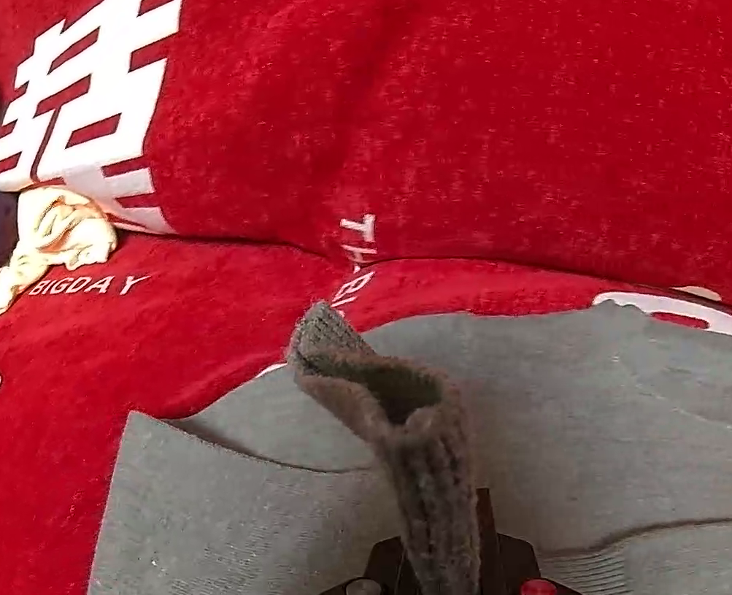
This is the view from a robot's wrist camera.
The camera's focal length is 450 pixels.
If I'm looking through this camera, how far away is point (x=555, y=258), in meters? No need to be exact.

About 0.28 m.

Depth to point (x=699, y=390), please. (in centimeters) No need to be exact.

About 19 cm.

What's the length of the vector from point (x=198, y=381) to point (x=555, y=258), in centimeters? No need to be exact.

About 25 cm.

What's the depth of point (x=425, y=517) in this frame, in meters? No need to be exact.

About 0.07 m.

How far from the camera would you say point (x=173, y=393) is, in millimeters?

About 278 mm.

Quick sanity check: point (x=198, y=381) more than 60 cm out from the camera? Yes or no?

No.

